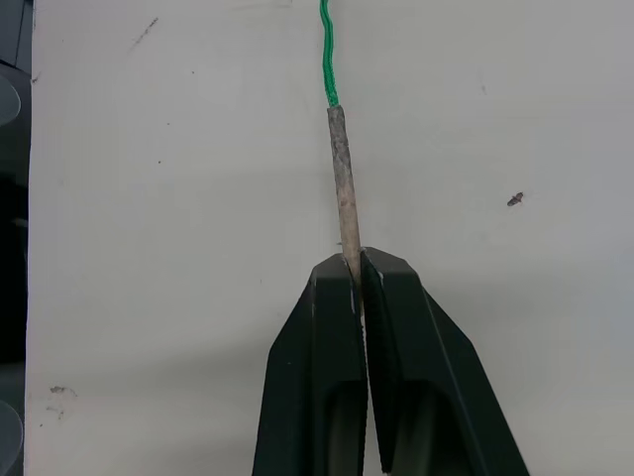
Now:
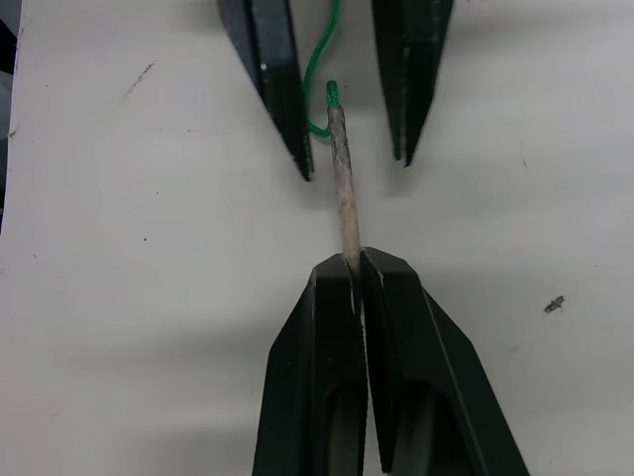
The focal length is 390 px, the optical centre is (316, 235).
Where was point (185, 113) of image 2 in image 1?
[188, 58]
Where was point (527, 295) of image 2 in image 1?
[492, 193]
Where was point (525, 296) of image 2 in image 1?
[490, 194]
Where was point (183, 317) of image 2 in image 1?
[195, 223]
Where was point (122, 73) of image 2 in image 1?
[130, 28]
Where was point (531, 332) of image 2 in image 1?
[497, 223]
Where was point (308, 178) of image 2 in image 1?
moved
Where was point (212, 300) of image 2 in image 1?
[220, 208]
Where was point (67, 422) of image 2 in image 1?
[97, 314]
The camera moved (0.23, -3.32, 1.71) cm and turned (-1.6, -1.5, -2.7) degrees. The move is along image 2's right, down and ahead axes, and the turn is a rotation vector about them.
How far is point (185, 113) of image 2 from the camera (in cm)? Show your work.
Match in image 1: (188, 58)
Lens distortion: small
Without the rotation = (188, 58) rotated by (1.6, 1.5, 2.7) degrees = (206, 41)
Disparity in y = 41 − 113 = -72 px
Pixels from centre = 41 − 235 = -194 px
Depth = (focal length × move down − pixels from centre × move ahead) / disparity = (390 × (-3.32) − (-194) × 1.71) / (-72) = (-1294.8 − (-331.74)) / (-72) = -963.06 / (-72) = 13.4 cm
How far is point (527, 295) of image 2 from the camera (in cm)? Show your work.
Match in image 1: (492, 193)
Lens distortion: small
Without the rotation = (492, 193) rotated by (1.6, 1.5, 2.7) degrees = (507, 190)
Disparity in y = 190 − 295 = -105 px
Pixels from centre = 190 − 235 = -45 px
Depth = (focal length × move down − pixels from centre × move ahead) / disparity = (390 × (-3.32) − (-45) × 1.71) / (-105) = (-1294.8 − (-76.95)) / (-105) = -1217.85 / (-105) = 11.6 cm
